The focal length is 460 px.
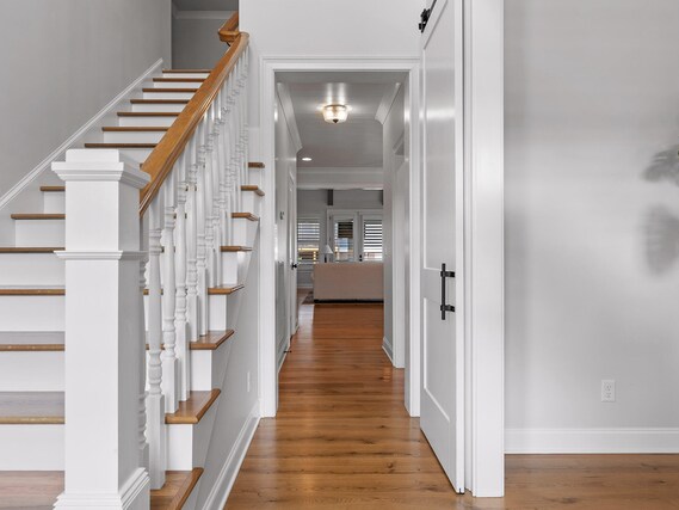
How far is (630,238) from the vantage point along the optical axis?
7.85 feet

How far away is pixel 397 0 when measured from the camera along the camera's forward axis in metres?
2.91

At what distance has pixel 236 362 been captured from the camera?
2.26 meters

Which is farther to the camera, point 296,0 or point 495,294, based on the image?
point 296,0

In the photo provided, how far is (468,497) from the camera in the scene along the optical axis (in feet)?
6.34

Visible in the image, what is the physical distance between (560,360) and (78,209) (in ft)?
7.52

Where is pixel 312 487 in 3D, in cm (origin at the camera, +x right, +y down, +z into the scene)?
(-12, 101, 200)

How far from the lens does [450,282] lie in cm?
211

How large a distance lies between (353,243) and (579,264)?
1043 cm

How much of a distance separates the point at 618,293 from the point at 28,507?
259 centimetres

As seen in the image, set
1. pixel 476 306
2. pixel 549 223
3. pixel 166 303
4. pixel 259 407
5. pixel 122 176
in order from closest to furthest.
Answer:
pixel 122 176, pixel 166 303, pixel 476 306, pixel 549 223, pixel 259 407

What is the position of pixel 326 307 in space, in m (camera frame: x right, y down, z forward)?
(-0.25, 0.98, 8.54)

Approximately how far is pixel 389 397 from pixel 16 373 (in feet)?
7.67

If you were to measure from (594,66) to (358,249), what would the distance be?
10452mm

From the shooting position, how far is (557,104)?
2400mm

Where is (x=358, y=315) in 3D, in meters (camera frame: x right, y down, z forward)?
(0.31, 0.98, 7.41)

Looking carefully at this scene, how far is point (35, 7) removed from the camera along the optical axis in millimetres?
2641

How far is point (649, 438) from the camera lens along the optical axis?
2.39m

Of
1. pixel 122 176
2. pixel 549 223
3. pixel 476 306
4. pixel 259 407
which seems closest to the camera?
pixel 122 176

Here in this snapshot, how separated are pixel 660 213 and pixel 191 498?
2.53 m

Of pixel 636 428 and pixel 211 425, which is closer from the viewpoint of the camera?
pixel 211 425

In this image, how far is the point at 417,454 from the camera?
2.36m

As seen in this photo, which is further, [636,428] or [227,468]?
[636,428]
